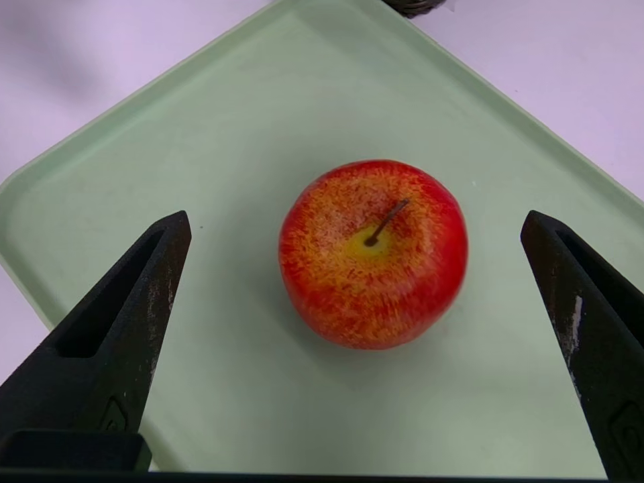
<question>Which lies at a shorter distance from the camera: the apple at (x=373, y=253) or the point at (x=320, y=110)?</question>
<answer>the apple at (x=373, y=253)</answer>
<question>Which lies at a shorter distance from the camera: the point at (x=378, y=203) or the point at (x=413, y=147)?</question>
<answer>the point at (x=378, y=203)</answer>
<question>Which lies at a shorter distance from the camera: the point at (x=213, y=390) or the point at (x=640, y=114)?</question>
<answer>the point at (x=213, y=390)</answer>
<question>Which lies at a shorter distance from the camera: the point at (x=237, y=161) or the point at (x=96, y=402)?</question>
<answer>the point at (x=96, y=402)</answer>
<question>How far is the apple at (x=373, y=253) from the point at (x=320, y=110)? (Unit: inches)</question>
<answer>5.3 inches</answer>
